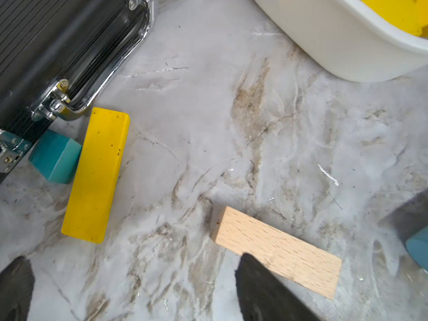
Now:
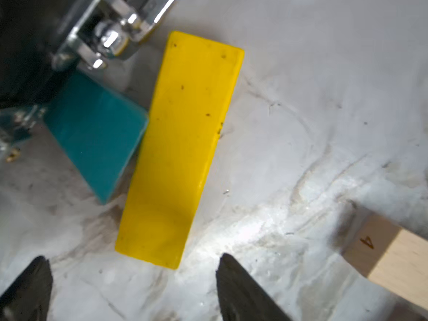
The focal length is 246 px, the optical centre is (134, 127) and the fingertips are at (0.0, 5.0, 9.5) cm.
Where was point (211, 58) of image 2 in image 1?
[111, 118]
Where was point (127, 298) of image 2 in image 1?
[71, 283]
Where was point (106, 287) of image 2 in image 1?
[57, 275]
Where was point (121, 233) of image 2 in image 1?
[65, 219]
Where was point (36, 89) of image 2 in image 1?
[24, 130]
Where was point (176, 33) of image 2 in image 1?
[95, 107]
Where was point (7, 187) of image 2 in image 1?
[1, 202]
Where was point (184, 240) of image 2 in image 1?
[105, 222]
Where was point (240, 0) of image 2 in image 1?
[131, 94]
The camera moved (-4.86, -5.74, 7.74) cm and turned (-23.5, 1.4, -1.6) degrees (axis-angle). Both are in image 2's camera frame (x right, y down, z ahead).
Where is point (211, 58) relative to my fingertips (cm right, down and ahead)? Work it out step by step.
Same point in image 1: (111, 118)
Lens distortion: small
Without the rotation = (111, 118) rotated by (23.5, -1.4, 1.6) degrees = (104, 8)
Shift in x = 104 - 211 = -107 px
Pixels from centre = 104 - 134 = -30 px
Depth = (focal length * move right - pixels from centre * move ahead) / shift = (246 * (-4.86) - (-30) * 7.74) / (-107) = (-1195.56 - (-232.2)) / (-107) = -963.36 / (-107) = 9.0 cm
Right of the camera = (x - centre x) * depth / focal length = (211 - 134) * 9.0 / 246 = 2.8 cm
Down from the camera = (y - centre y) * depth / focal length = (58 - 127) * 9.0 / 246 = -2.5 cm
Offset = (right, down, depth) - fingertips = (2.8, -2.5, 9.0) - (0.0, 5.0, 9.5) = (2.8, -7.5, -0.5) cm
Between the fingers? no
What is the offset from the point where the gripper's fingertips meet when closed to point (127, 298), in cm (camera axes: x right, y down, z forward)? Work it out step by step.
Same point in image 1: (71, 283)
Lens distortion: small
Without the rotation = (71, 283) rotated by (23.5, -1.4, 1.6) degrees = (72, 164)
Shift in y = 164 - 298 = -134 px
Pixels from centre = 164 - 127 = 37 px
Depth = (focal length * move down - pixels from centre * move ahead) / shift = (246 * (-5.74) - 37 * 7.74) / (-134) = (-1412.04 - 286.38) / (-134) = -1698.42 / (-134) = 12.7 cm
Right of the camera ≈ -0.4 cm
Down from the camera ≈ 8.2 cm
Offset = (right, down, depth) - fingertips = (-0.4, 8.2, 12.7) - (0.0, 5.0, 9.5) = (-0.4, 3.2, 3.2) cm
Between the fingers? no
